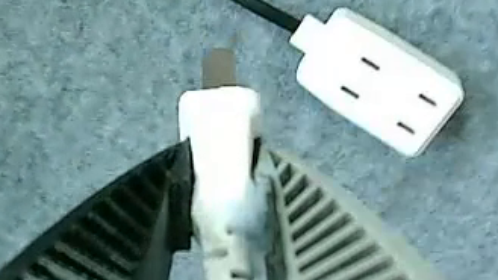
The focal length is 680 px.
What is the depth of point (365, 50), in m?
0.218
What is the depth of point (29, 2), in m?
0.251
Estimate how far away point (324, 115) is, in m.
0.247
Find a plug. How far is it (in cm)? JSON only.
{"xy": [362, 70], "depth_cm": 22.0}
